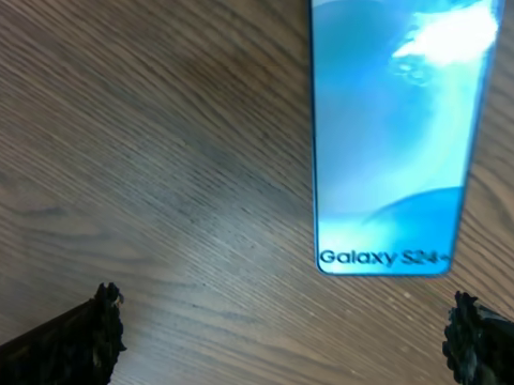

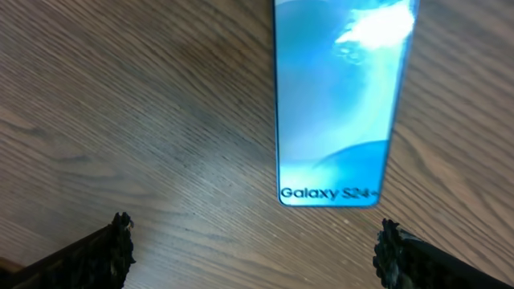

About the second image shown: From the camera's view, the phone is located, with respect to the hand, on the right.
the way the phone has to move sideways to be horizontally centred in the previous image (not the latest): left.
